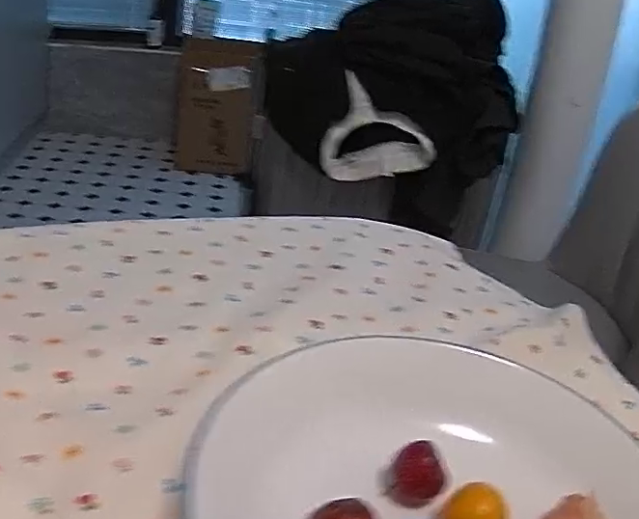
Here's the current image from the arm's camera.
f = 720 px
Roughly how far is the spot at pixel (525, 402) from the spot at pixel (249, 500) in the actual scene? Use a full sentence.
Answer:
The vector from the spot at pixel (525, 402) to the spot at pixel (249, 500) has a length of 14.3 centimetres.
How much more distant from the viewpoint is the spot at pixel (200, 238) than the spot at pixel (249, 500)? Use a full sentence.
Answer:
The depth gap between the spot at pixel (249, 500) and the farther spot at pixel (200, 238) is 22.0 centimetres.
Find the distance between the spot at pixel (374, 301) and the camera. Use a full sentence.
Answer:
The estimated depth of the spot at pixel (374, 301) from the camera is 43.4 centimetres.
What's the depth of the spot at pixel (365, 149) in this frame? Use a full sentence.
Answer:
Along the camera's viewing axis, the spot at pixel (365, 149) is 117.0 centimetres out.
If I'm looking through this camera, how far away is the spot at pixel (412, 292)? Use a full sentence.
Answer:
By my estimate, the spot at pixel (412, 292) is 44.9 centimetres from the camera.
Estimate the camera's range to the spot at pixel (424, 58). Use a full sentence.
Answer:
The camera is separated from the spot at pixel (424, 58) by 113.6 centimetres.
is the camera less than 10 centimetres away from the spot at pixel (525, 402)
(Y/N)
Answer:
N.
